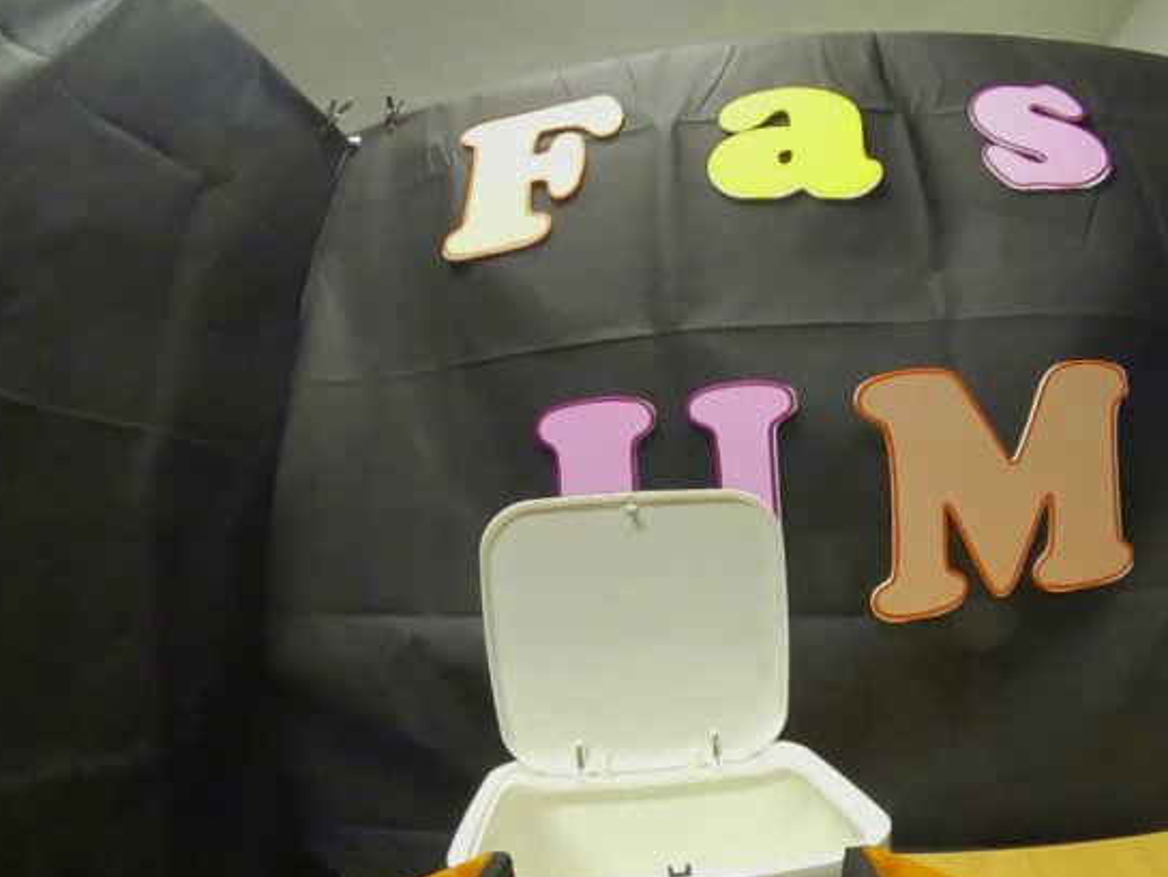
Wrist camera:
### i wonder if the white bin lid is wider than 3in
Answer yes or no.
yes

